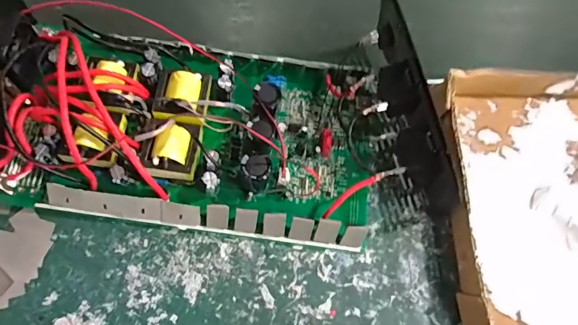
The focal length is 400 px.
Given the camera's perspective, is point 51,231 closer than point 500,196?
Yes

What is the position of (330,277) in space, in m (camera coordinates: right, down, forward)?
(0.034, 0.097, 0.338)

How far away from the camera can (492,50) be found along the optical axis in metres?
1.803

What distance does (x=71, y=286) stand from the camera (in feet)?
1.024

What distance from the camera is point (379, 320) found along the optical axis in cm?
33.2

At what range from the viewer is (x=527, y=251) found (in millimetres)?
366

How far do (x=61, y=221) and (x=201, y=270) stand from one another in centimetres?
12.9

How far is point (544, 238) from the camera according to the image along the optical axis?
1.214 ft

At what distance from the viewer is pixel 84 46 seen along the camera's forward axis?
373 millimetres

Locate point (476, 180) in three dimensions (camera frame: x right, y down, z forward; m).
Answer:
(0.166, 0.017, 0.382)

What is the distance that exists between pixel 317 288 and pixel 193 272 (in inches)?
4.10

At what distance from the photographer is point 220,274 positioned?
1.078 ft

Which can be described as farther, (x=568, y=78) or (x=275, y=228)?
(x=568, y=78)

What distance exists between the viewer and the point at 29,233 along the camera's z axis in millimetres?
318

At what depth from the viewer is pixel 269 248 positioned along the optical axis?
0.342 metres

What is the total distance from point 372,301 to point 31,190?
0.302 meters

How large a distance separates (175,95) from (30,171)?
13.6 cm

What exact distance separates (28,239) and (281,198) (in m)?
0.218

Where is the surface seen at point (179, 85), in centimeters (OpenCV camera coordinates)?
(-9.5, -6.6, 34.1)

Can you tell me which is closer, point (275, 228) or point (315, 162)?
point (275, 228)

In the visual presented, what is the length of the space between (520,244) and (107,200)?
35.4 cm
